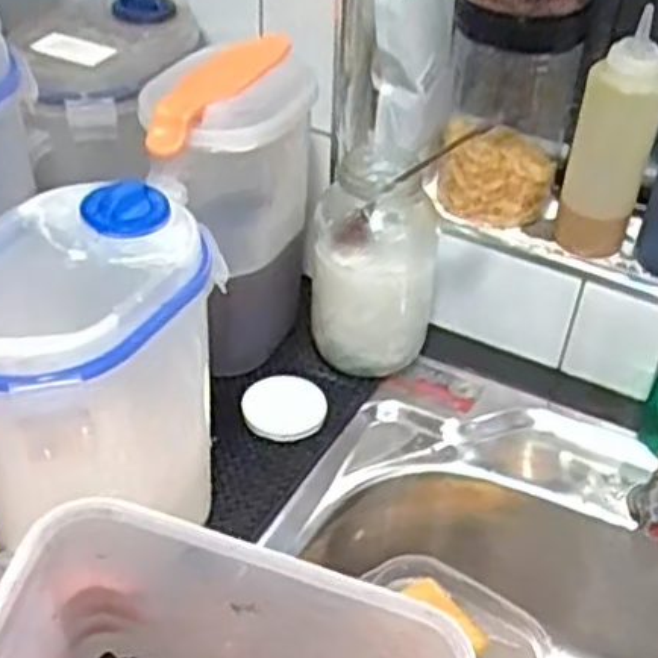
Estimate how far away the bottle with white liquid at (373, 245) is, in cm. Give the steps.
Edges: (373, 144), (355, 377)
True span: about 18.8 cm
Span in pixels = sqrt((373 - 355)^2 + (377 - 144)^2) = 234 px
Focal length: about 940 px
Distance from the camera = focal length * true span / span in pixels = 940 * 18.8 / 234 = 75.5 cm
